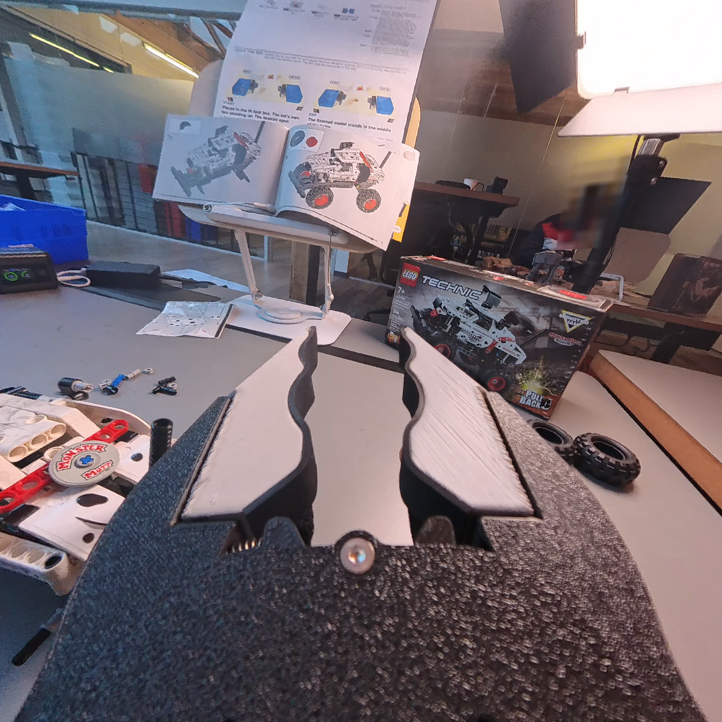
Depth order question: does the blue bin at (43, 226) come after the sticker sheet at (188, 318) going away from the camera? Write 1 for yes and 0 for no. 1
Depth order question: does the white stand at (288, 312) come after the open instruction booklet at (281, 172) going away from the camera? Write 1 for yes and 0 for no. 1
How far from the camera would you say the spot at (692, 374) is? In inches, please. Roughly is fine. 20 inches
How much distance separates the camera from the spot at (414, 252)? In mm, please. 1923 millimeters
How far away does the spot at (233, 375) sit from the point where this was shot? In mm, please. 362 millimeters
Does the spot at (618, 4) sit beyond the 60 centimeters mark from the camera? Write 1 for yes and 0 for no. 0
